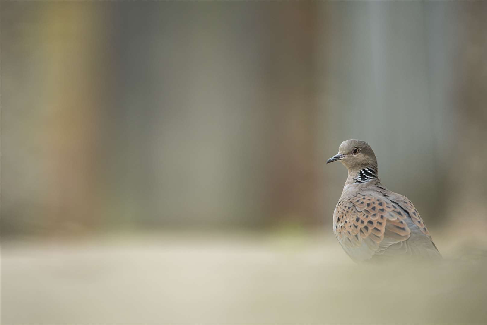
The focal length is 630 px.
* **lens-to-bird distance (centimetres):** 62.4
* **d(the point at 376,199, the bird near 376,213) (centimetres):** 2.6
* **the point at 373,214 depth (centimetres):** 62.6
* **the point at 399,244 depth (centimetres):** 57.0
* **depth of the point at 376,199 (centimetres):** 64.6
* **depth reading for the point at 413,225 (centimetres):** 59.4
